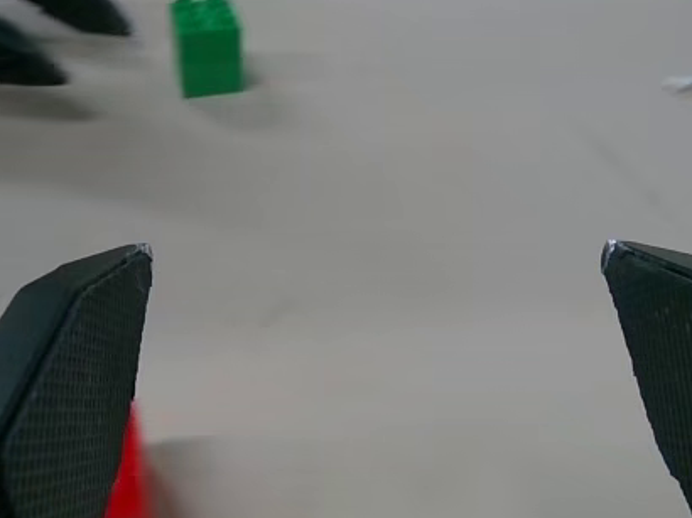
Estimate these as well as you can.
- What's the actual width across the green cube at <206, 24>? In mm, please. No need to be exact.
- Roughly 31 mm
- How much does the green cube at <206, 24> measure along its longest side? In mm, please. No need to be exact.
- Roughly 45 mm
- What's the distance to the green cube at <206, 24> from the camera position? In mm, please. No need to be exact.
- Roughly 314 mm
